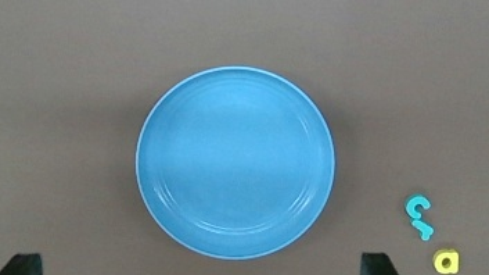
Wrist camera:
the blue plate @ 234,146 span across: 20.0 centimetres
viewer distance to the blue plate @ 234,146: 55.6 centimetres
